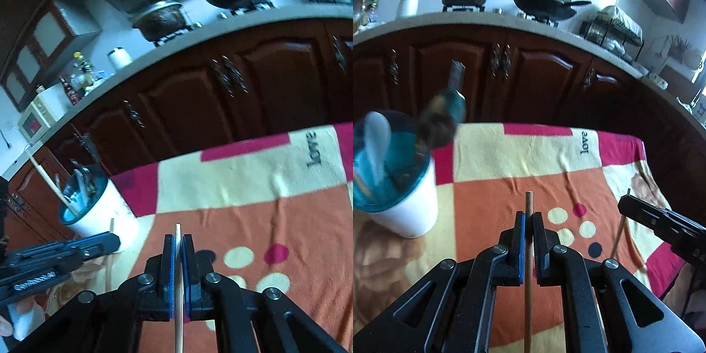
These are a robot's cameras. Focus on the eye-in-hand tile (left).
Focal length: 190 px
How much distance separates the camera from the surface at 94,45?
1.095 metres.

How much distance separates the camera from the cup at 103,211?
0.288 metres.

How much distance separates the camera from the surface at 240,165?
0.308 metres.

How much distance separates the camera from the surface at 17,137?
1.299 metres.

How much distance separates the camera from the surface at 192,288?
0.071 metres.

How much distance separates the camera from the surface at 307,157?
0.249 metres.

